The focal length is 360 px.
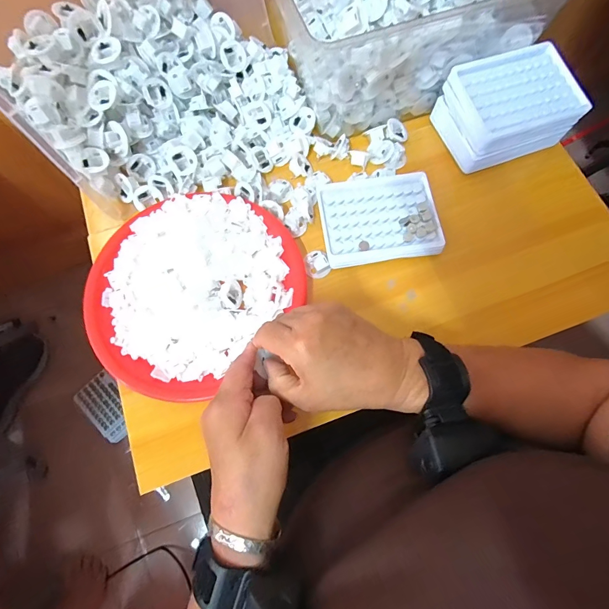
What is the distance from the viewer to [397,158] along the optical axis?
17.44 inches

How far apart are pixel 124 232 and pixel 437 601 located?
0.420 m

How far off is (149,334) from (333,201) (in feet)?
0.829

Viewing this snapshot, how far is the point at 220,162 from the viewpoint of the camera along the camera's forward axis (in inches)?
16.98

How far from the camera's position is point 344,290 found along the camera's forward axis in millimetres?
401

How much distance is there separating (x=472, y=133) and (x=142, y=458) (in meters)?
0.494

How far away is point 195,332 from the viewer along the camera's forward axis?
0.379 metres

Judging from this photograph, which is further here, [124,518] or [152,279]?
[124,518]

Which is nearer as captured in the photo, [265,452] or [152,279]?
[265,452]

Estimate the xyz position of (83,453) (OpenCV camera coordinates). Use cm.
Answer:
(-59.6, 40.2, 96.0)

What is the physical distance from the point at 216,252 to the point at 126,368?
5.94 inches

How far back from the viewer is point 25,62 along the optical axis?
37.8cm

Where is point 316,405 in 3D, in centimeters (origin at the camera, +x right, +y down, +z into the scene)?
(0.9, 7.9, 27.8)

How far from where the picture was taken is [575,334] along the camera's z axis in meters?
0.888

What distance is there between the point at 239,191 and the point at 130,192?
0.126 meters

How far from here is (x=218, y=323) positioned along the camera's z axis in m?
0.380

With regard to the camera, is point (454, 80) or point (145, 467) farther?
point (454, 80)

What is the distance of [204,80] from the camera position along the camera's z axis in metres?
0.429

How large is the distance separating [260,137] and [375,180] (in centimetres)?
15.5

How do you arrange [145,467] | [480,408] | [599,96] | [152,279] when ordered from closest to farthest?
[480,408], [145,467], [152,279], [599,96]

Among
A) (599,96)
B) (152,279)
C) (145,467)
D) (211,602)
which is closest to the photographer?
(211,602)

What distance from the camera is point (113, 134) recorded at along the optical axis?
39.0 centimetres

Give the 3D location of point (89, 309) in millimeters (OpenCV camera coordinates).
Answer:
(-227, 6, 377)
